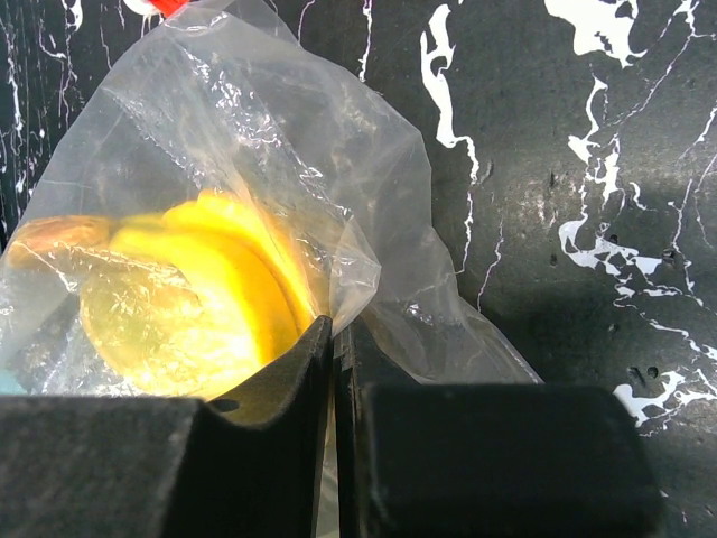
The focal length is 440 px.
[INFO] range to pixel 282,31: 0.200 m
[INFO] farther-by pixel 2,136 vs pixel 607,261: 0.213 m
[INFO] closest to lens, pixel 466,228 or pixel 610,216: Pixel 610,216
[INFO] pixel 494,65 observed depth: 0.155 m
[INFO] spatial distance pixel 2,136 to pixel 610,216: 0.440 m
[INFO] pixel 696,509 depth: 0.137 m
